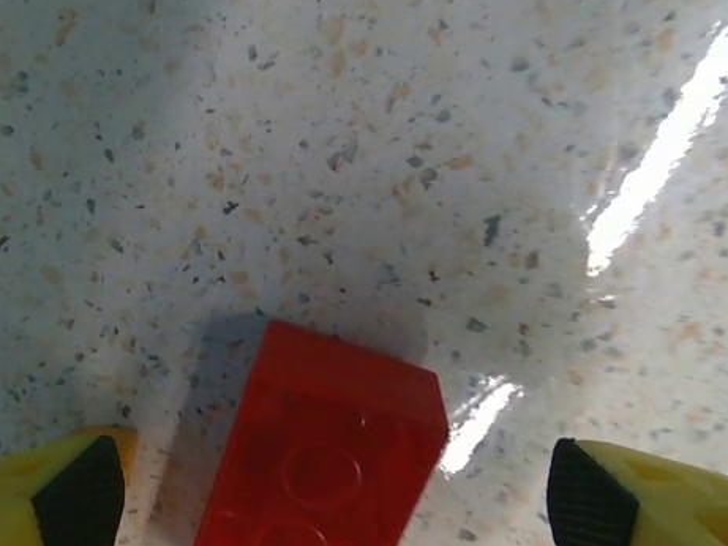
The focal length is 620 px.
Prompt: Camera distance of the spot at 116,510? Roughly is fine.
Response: approx. 9 centimetres

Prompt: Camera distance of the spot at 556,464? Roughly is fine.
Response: approx. 9 centimetres

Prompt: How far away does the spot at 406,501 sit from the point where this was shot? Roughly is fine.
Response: approx. 10 centimetres

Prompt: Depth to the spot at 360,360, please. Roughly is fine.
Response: approx. 11 centimetres

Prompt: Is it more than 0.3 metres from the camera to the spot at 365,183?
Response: no

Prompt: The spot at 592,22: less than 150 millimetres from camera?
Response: yes

